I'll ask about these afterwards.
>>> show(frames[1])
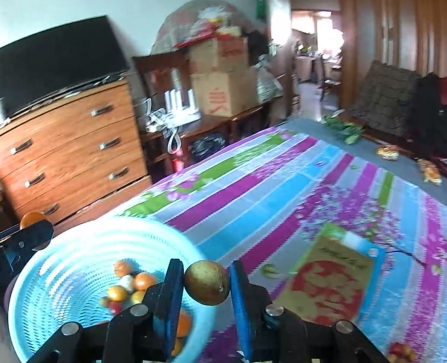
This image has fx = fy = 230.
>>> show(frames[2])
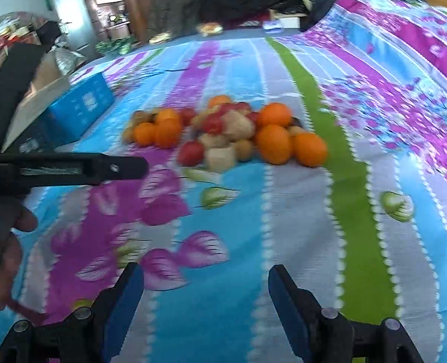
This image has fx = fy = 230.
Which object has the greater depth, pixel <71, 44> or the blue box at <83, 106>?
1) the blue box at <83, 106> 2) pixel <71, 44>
2

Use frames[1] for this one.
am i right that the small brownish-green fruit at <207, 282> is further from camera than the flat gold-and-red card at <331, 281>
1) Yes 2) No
2

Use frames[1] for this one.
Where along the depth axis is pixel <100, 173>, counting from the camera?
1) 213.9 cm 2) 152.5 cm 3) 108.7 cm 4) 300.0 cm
3

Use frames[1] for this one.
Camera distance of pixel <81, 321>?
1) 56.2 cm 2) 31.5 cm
2

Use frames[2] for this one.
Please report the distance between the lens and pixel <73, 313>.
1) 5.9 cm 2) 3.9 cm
1

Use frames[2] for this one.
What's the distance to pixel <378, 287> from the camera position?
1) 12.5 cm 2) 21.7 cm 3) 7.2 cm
1

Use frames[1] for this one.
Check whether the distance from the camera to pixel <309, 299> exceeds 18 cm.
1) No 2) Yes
2

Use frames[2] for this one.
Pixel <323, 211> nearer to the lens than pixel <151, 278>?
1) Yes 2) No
2

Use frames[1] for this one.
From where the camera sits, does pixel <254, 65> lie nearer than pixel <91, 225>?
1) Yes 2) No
2

